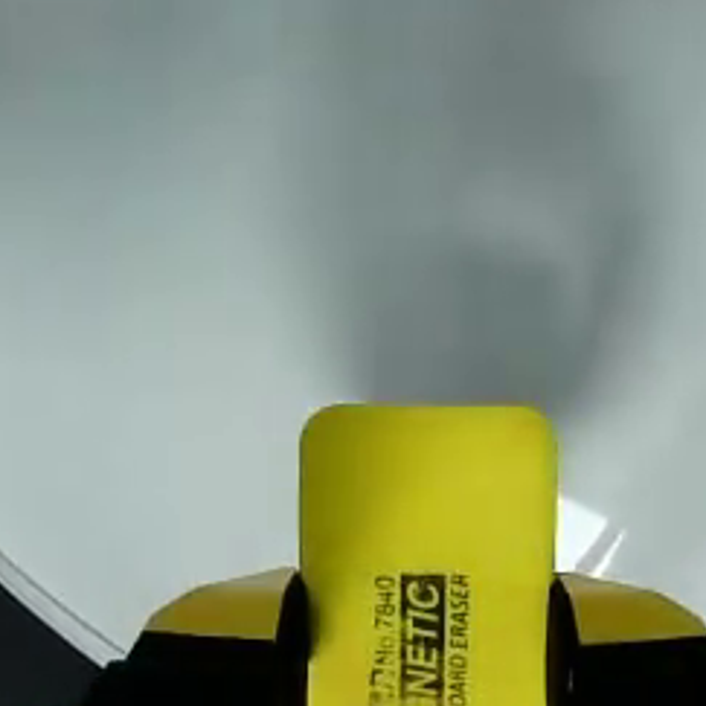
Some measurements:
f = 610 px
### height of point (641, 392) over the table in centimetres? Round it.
~0 cm

